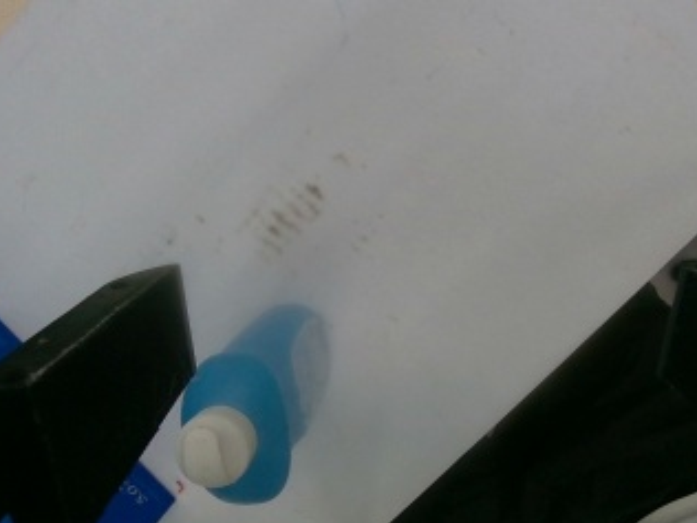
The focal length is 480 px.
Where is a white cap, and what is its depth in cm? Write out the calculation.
Pixel: (219, 435)
Endpoints: (216, 407), (216, 486)
Span in the image = 486 - 407 = 79 px
Real span ≈ 3.3 cm
Depth = focal length × real span / span in the image = 480 × 3.3 / 79 = 20.1 cm
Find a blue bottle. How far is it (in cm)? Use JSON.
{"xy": [254, 389], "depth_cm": 23.0}
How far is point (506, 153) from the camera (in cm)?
37.6
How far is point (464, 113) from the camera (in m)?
0.375
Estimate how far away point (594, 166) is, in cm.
37.5
